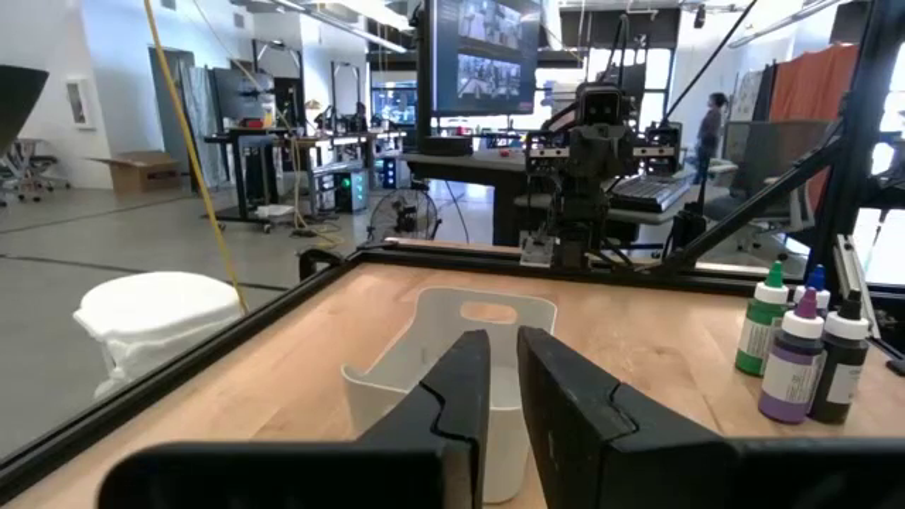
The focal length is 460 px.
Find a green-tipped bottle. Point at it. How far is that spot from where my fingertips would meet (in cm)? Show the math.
Where the fingertips would meet: at (498, 340), depth ≈ 11.0 cm
Green-tipped bottle: at (768, 308), depth ≈ 45.1 cm
Ahead = object depth − fingertip depth = 45.1 − 11.0 = 34.1 cm
Right of the fingertips ≈ 30.0 cm
Down from the fingertips ≈ 2.9 cm
Total distance = √(ahead² + right² + down²) = √(34.1² + 30.0² + 2.9²) = 45.5 cm
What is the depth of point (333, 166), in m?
4.537
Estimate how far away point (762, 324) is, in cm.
45.9
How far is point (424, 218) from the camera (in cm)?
357.8
